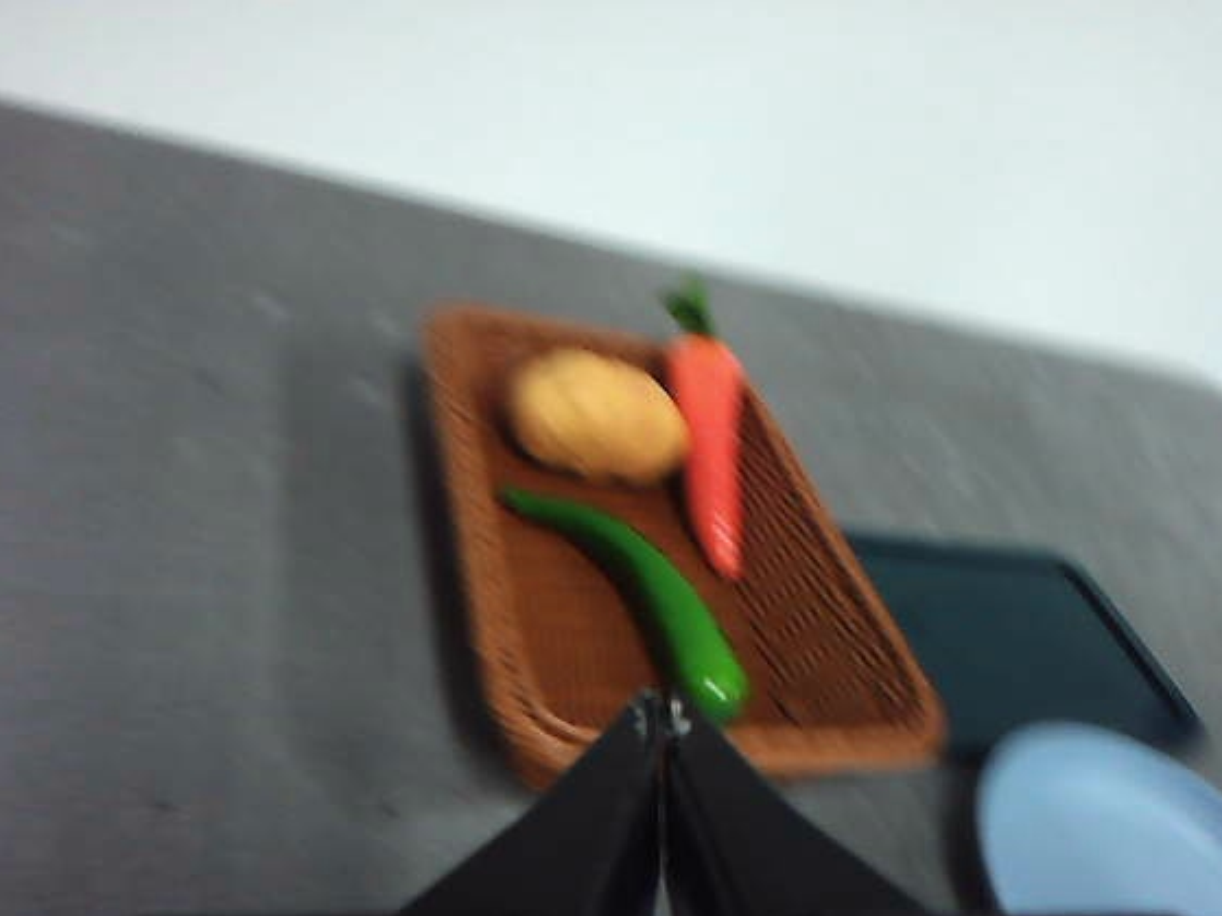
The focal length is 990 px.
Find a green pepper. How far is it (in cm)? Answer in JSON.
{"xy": [705, 667], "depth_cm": 41.3}
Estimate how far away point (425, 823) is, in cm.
36.0
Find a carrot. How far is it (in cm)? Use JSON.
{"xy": [705, 377], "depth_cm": 54.1}
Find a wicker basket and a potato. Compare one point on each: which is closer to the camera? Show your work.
Wicker basket: at (842, 694), depth ≈ 44.3 cm
Potato: at (593, 416), depth ≈ 49.7 cm
Compare the depths: 44.3 < 49.7
Closer to the camera: wicker basket
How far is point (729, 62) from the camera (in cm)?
73.4
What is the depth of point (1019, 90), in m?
0.818
